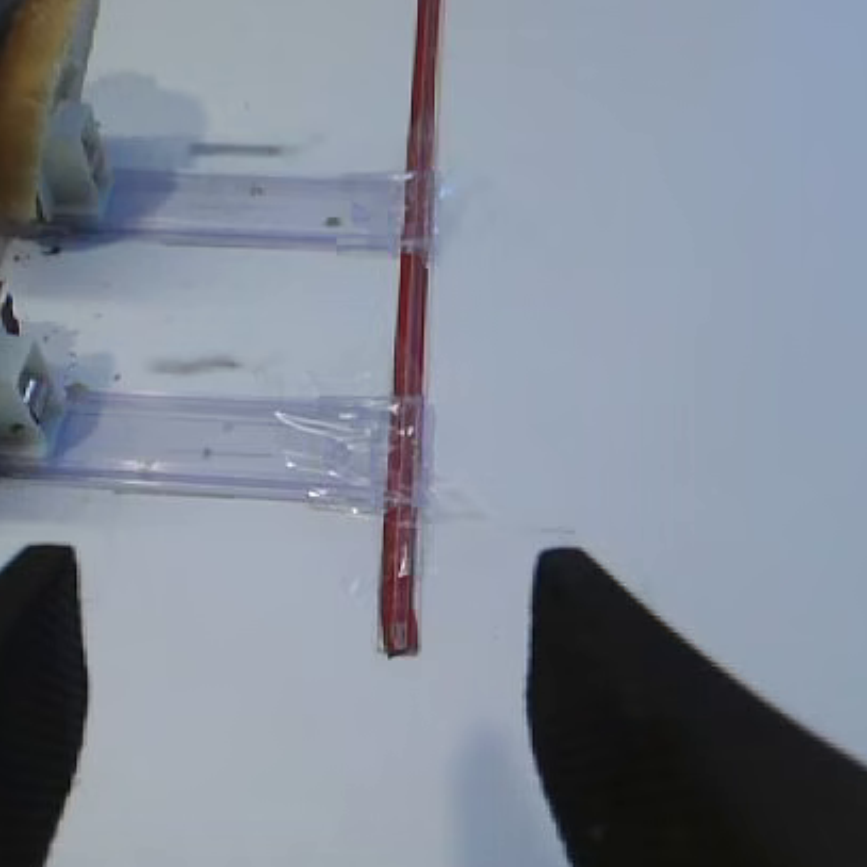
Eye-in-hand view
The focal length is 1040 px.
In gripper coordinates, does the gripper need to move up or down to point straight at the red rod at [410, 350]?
Shift down.

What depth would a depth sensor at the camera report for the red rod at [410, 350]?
Around 37.0 centimeters.

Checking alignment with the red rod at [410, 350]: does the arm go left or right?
Right, that's it.

